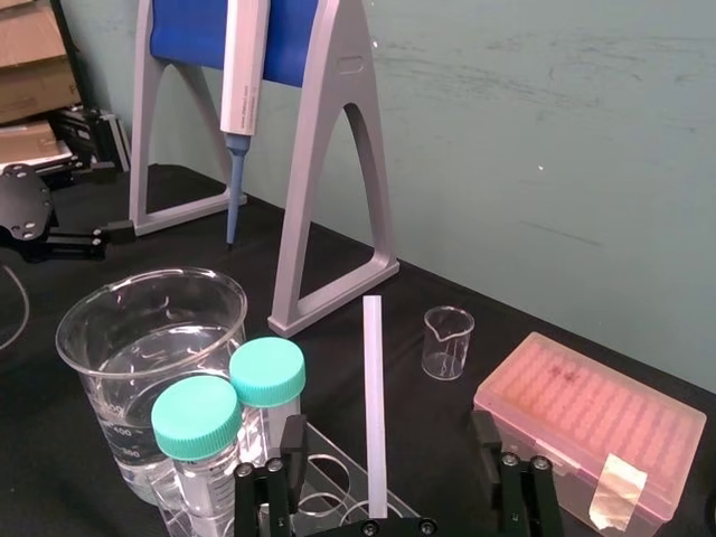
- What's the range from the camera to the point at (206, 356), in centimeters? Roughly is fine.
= 21
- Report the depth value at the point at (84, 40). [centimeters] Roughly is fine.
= 147
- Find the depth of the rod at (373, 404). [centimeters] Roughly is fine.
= 16
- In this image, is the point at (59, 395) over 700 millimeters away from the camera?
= no
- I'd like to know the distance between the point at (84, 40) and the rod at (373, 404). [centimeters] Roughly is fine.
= 182
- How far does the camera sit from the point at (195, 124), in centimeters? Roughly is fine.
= 123
